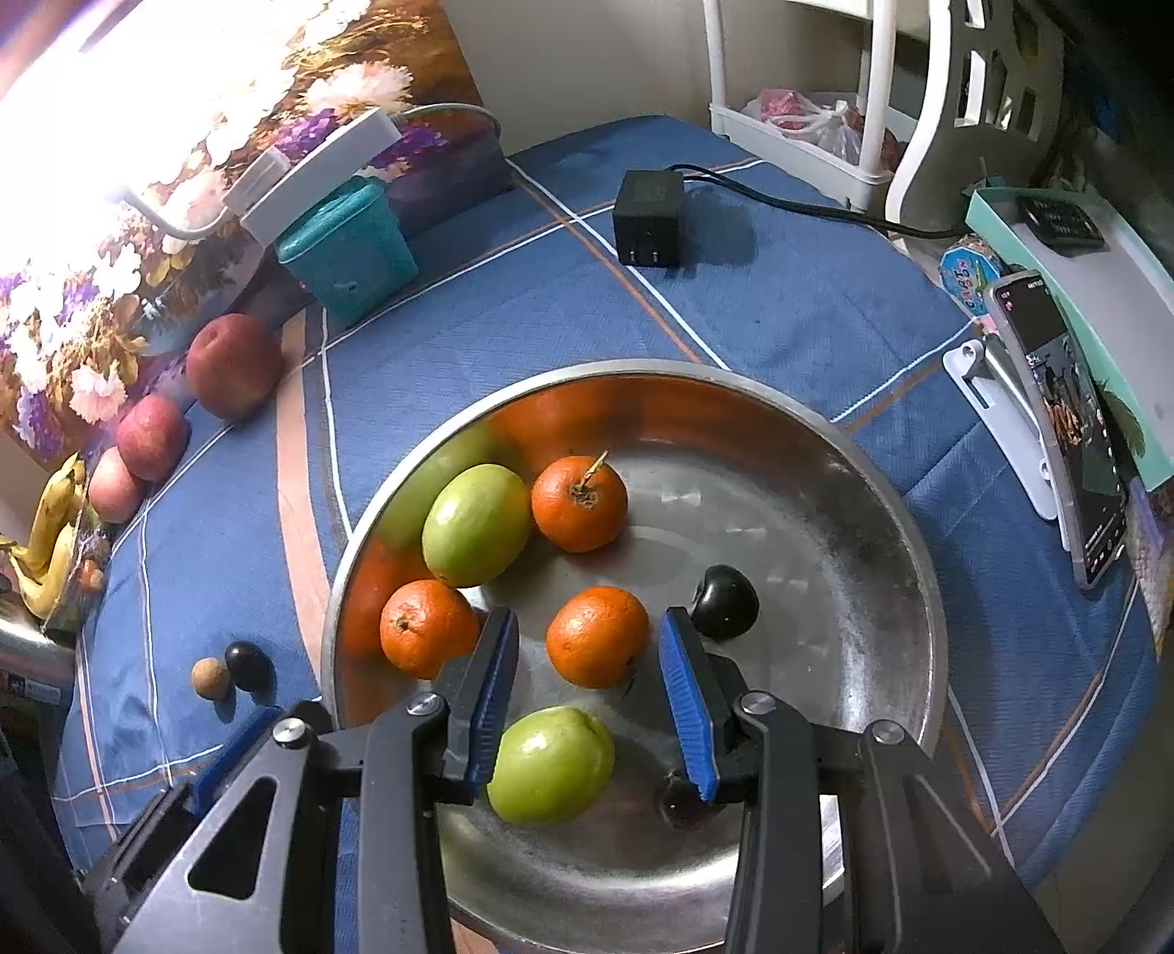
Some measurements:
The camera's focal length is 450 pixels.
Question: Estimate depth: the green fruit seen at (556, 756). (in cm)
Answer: Its depth is about 12.2cm.

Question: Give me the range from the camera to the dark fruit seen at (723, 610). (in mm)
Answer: About 146mm.

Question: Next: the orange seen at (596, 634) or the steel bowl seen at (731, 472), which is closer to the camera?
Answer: That would be the orange.

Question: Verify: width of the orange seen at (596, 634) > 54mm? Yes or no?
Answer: no

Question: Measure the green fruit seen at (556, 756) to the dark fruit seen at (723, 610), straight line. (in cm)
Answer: About 7.3cm, straight-line.

